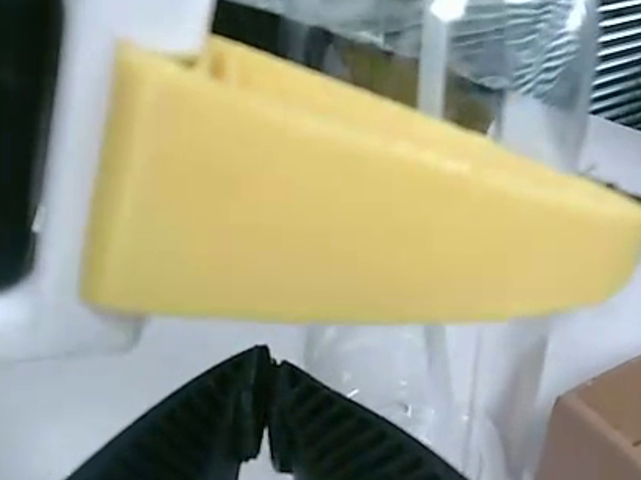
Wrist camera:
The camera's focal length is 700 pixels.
Q: Is the camera closer to the point at <262, 385> than to the point at <201, 354>?
A: No B: Yes
A: B
Q: How far back from the lens is the point at <414, 472>?
A: 196 mm B: 97 mm
A: B
Q: Give the 3D distance separating the point at <230, 438> and the point at <262, 385>. (in mm)
A: 20 mm.
Q: Is the point at <615, 175> less than 1000 mm out from the lens?
A: No B: Yes
A: B
